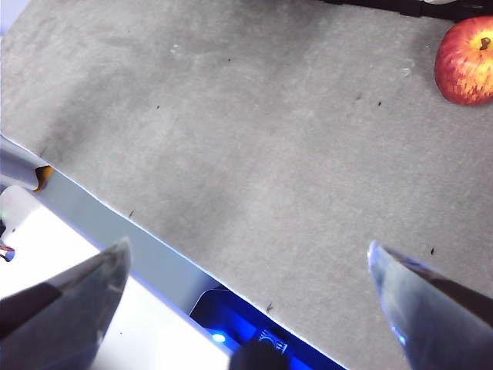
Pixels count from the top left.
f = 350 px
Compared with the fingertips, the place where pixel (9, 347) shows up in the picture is lower.
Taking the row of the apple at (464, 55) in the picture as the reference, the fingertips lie below it.
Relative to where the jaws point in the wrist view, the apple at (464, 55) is 67 mm up.
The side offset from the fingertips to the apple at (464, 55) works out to 186 mm to the right.
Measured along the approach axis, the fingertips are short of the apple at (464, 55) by 209 mm.
